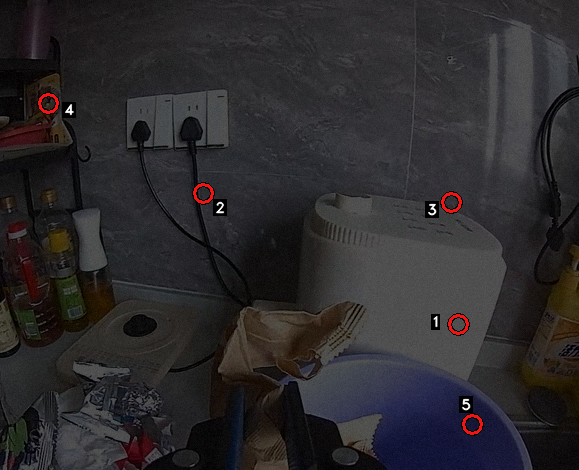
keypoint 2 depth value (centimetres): 53
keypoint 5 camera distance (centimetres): 21
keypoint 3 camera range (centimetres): 46
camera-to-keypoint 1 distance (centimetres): 27
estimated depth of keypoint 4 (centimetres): 48
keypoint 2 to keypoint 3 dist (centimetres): 37
